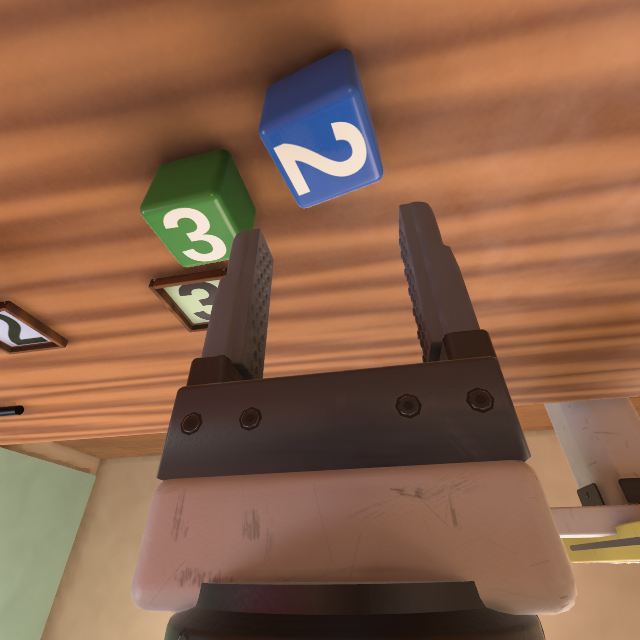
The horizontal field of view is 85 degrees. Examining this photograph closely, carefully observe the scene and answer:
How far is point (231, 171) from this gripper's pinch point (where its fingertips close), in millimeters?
76

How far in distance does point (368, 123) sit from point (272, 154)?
3.8 cm

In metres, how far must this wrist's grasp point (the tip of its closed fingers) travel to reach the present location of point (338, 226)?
0.090

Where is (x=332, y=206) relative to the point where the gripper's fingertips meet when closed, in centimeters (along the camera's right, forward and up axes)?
(0.3, 7.4, 3.4)

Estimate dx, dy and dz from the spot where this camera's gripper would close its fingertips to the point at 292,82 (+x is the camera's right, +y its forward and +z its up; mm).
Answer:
(-15, 11, 63)

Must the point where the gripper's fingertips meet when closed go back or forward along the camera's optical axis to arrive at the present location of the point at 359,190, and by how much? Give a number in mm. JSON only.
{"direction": "forward", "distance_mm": 65}

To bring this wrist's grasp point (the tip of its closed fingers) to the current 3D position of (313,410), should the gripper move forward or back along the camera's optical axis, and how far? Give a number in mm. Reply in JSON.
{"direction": "back", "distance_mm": 58}

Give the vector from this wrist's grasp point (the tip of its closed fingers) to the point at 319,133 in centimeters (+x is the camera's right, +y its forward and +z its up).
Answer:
(-0.4, 0.1, 3.7)

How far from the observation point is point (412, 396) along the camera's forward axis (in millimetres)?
66

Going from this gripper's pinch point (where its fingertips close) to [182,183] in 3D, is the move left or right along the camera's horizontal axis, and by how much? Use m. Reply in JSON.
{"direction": "left", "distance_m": 0.067}

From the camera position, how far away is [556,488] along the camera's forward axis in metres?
2.928

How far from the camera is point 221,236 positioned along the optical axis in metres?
0.166

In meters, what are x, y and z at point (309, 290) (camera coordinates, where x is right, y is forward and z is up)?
(-0.008, 0.261, 0.022)

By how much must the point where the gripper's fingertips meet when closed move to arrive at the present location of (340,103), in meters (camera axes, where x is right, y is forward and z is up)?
(0.003, -0.007, 0.043)

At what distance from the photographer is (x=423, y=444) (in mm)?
61

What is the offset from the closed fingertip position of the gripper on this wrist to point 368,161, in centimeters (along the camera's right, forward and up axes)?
(1.5, 1.0, 3.1)

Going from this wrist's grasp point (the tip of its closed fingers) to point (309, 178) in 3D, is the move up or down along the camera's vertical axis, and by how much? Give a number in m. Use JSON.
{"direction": "up", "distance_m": 0.027}

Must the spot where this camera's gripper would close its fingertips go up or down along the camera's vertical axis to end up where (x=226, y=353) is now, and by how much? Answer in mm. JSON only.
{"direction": "down", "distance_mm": 41}

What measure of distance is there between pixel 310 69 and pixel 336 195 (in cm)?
4.9

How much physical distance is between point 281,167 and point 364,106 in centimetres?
3.8
